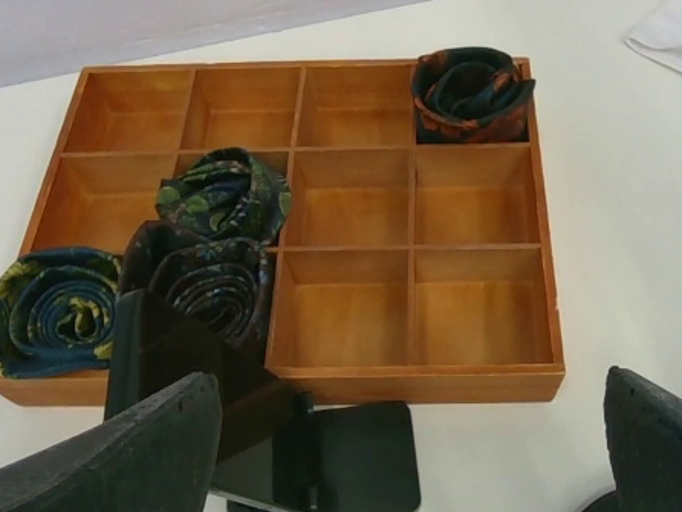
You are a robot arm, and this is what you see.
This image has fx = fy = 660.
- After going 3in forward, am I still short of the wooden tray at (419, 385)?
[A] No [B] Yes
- [B] Yes
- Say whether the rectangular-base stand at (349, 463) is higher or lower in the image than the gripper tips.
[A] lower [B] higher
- [A] lower
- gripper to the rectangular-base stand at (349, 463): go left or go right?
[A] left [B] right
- [A] left
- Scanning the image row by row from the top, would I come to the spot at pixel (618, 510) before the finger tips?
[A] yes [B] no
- [B] no
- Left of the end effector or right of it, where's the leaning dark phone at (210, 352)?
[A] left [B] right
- [A] left
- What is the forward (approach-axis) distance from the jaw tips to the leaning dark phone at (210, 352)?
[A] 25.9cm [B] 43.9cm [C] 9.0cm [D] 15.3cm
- [C] 9.0cm
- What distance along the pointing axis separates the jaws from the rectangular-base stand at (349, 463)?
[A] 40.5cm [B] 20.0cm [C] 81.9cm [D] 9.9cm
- [D] 9.9cm
